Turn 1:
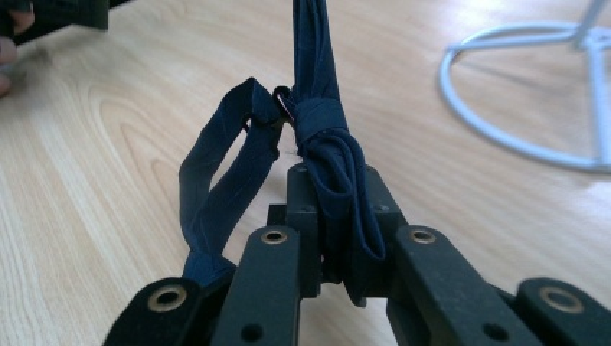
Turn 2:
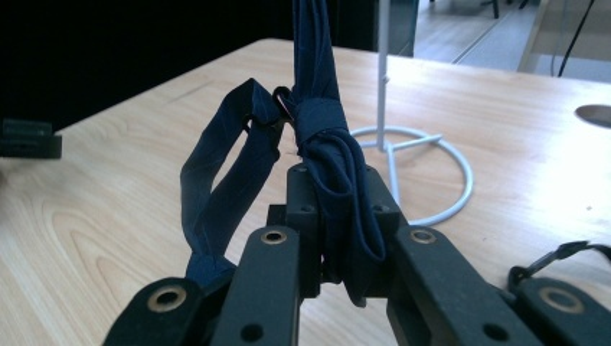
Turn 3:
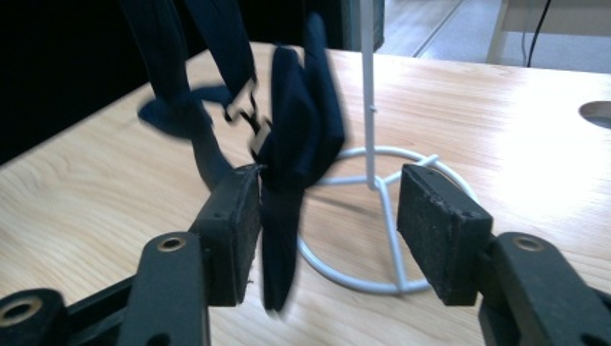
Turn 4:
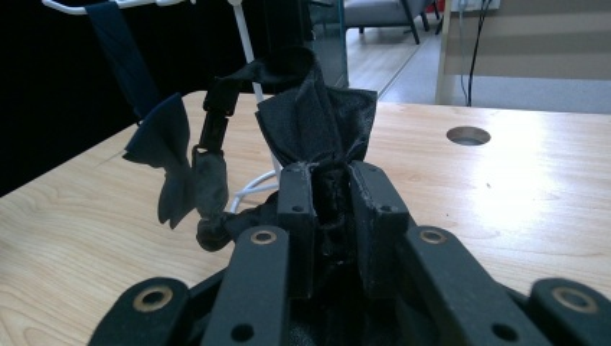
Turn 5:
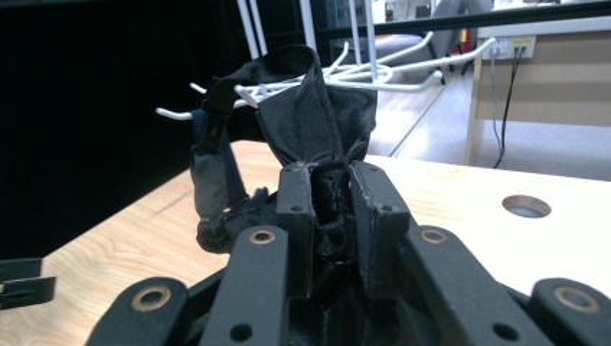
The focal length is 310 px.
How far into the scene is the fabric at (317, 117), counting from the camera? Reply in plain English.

As far as I can tell, the fabric at (317, 117) is 103 mm from the camera.

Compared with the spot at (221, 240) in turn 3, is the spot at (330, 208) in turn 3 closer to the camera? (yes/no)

no

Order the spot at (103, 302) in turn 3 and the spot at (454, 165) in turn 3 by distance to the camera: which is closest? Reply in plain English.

Of the spot at (103, 302) in turn 3 and the spot at (454, 165) in turn 3, the shallower in depth is the spot at (103, 302) in turn 3.

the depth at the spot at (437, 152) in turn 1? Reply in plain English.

Looking through the camera, the spot at (437, 152) in turn 1 is about 163 mm away.

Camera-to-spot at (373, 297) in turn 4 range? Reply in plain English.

As far as I can tell, the spot at (373, 297) in turn 4 is 77 mm from the camera.

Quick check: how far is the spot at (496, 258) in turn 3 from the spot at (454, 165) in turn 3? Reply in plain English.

The direct distance between the spot at (496, 258) in turn 3 and the spot at (454, 165) in turn 3 works out to 206 mm.

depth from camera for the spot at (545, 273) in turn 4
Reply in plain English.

From where the picture was taken, the spot at (545, 273) in turn 4 is about 225 mm away.

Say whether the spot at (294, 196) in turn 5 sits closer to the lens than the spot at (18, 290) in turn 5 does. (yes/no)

yes

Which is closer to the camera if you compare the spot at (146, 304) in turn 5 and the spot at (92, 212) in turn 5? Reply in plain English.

From the camera's viewpoint, the closer of the spot at (146, 304) in turn 5 and the spot at (92, 212) in turn 5 is the spot at (146, 304) in turn 5.

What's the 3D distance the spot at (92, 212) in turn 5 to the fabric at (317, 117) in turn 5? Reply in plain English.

The segment joining the spot at (92, 212) in turn 5 and the fabric at (317, 117) in turn 5 has a length of 1207 mm.

